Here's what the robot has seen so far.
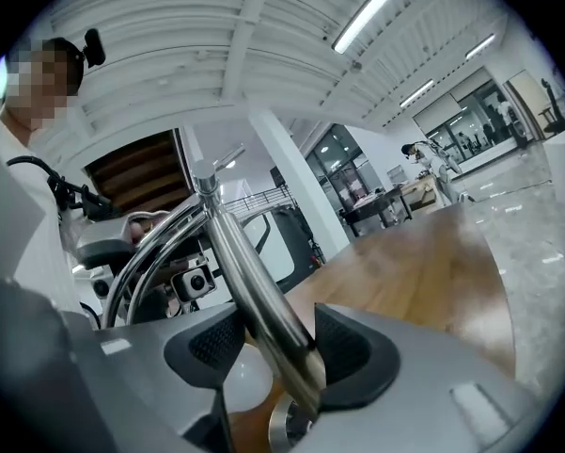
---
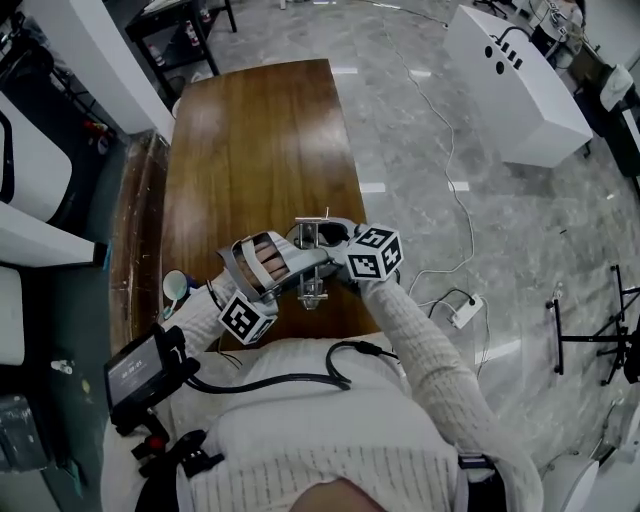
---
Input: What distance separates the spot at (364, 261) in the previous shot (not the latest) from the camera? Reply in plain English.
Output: Roughly 47 cm.
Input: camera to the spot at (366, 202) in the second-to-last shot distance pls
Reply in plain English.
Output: Around 152 cm.
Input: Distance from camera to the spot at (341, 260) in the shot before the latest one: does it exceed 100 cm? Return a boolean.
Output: false
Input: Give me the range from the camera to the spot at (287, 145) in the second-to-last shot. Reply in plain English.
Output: Looks like 148 cm.
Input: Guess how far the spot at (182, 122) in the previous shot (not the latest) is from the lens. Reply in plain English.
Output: Estimated at 124 cm.
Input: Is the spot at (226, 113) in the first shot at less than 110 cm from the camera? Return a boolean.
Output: false
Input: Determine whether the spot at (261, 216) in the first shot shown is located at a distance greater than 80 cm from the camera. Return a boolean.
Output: true
